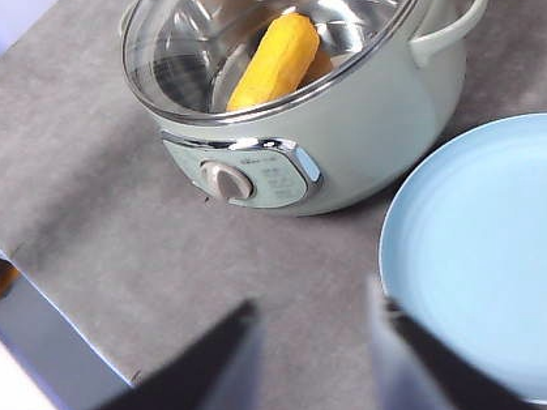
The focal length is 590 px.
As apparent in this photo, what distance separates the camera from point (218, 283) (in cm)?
47.7

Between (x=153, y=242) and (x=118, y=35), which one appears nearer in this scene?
(x=153, y=242)

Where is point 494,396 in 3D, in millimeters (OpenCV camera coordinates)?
(33, 29, 87)

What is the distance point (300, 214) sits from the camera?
44.4cm

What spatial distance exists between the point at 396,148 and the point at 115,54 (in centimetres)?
44.7

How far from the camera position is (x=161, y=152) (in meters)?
0.59

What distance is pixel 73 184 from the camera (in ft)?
2.04

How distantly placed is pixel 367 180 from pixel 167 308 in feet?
0.64

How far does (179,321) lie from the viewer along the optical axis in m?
0.47

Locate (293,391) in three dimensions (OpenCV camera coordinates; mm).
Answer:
(13, 126, 401)

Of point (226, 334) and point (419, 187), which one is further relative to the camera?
point (419, 187)

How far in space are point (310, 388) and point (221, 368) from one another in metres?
0.32

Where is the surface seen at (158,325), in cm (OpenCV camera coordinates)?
(-9.1, 9.6, 48.0)

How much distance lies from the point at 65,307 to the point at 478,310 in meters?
0.35

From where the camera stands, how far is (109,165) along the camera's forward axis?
24.24 inches

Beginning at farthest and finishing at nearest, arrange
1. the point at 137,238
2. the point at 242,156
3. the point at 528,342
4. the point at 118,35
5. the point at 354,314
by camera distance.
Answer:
the point at 118,35, the point at 137,238, the point at 354,314, the point at 242,156, the point at 528,342

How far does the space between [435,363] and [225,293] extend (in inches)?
14.87

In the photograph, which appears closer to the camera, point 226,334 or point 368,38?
point 226,334

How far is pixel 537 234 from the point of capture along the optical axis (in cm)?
37.8

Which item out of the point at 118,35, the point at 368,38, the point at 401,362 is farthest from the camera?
the point at 118,35

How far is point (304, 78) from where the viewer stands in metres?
0.48

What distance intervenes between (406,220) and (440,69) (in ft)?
0.35

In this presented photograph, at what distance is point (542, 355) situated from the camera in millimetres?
339
